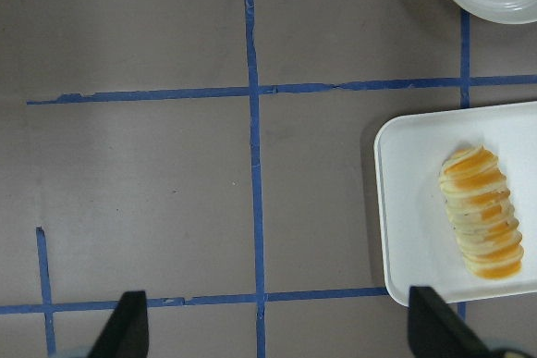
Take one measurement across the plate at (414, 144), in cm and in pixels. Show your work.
Real size ≈ 22.2 cm
Opposite edges: (454, 111), (469, 300)
Apparent size = sqrt((469 - 454)^2 + (300 - 111)^2) = 190 px
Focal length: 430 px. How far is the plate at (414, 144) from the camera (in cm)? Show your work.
Depth = focal length * real size / apparent size = 430 * 22.2 / 190 = 50.2 cm
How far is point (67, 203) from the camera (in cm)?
48.3
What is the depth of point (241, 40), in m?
0.47
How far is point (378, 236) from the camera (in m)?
0.50
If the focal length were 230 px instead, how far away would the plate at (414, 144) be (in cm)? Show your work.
Depth = focal length * real size / apparent size = 230 * 22.2 / 190 = 26.9 cm
